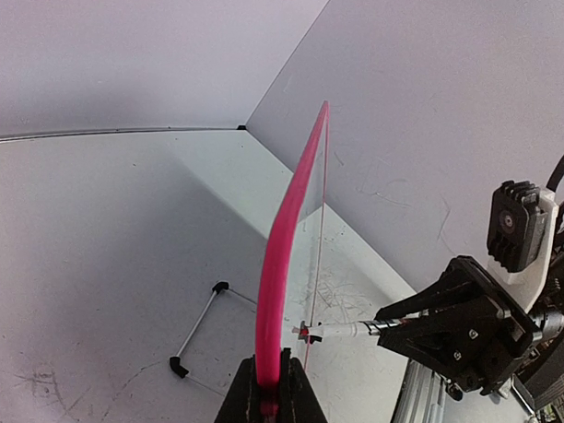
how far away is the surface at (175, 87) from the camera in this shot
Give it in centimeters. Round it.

~63 centimetres

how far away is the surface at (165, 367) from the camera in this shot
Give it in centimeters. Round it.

~29 centimetres

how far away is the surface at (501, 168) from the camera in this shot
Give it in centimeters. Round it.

~64 centimetres

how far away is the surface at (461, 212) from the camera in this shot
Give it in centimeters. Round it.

~71 centimetres

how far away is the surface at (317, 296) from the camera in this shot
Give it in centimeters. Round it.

~53 centimetres

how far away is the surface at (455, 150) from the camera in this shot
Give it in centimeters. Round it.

~70 centimetres

